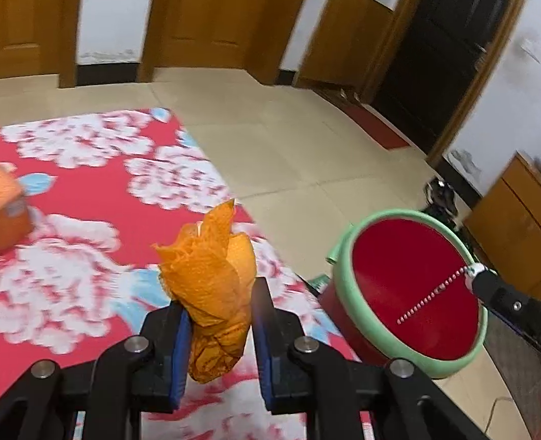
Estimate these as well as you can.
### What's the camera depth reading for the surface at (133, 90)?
1.4 m.

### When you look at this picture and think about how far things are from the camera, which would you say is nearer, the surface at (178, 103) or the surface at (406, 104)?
The surface at (178, 103).

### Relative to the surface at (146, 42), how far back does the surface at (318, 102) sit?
0.8 m.

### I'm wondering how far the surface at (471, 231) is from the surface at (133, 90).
2.0 m.

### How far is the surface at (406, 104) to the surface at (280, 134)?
1.4 m.

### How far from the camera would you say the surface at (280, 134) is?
1.6 m.

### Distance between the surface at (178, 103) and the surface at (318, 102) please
1.1 m.

